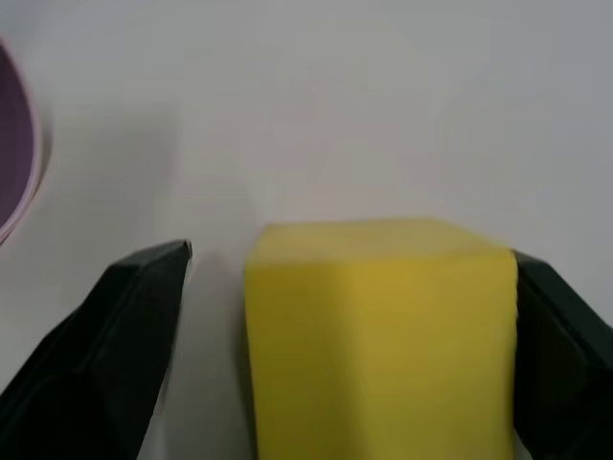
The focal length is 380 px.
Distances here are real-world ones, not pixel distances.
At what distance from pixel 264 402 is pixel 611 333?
0.193ft

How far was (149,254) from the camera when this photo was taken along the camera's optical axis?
82 mm

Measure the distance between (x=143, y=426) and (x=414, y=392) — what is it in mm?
51

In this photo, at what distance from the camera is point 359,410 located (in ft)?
0.209

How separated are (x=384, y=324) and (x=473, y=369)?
19 mm

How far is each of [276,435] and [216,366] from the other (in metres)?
0.031

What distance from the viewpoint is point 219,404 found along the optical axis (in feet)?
0.288

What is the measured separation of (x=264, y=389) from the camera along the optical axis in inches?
2.57

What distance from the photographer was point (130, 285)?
68 mm

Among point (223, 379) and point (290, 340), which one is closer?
point (290, 340)

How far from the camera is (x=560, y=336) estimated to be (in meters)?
0.062

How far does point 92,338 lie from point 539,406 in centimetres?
7.7

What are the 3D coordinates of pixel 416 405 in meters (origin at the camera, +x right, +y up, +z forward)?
(0.020, -0.030, 0.065)

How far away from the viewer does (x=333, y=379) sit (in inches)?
2.52

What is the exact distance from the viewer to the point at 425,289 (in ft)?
0.215

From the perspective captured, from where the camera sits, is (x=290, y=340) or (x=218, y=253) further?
(x=218, y=253)

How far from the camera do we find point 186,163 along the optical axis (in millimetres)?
115

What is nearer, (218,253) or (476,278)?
(476,278)

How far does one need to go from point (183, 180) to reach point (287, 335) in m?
0.068

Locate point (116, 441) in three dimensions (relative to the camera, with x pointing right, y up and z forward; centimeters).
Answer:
(-3.1, -3.6, 6.3)

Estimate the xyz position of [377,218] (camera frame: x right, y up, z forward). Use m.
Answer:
(0.022, 0.003, 0.110)
